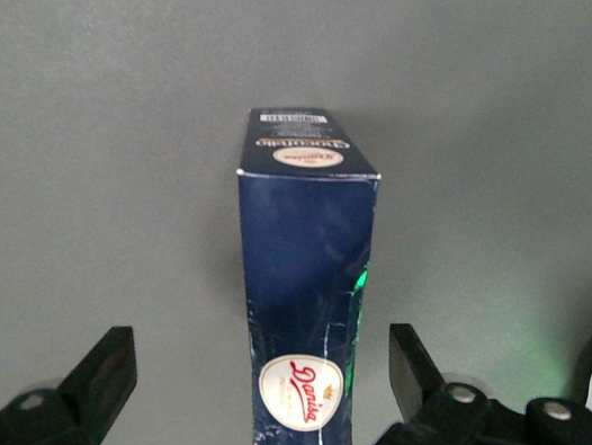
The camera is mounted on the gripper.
Question: Are the gripper fingertips closer than 0.85 inches to the box at (308, 292)? Return a boolean.
Answer: false

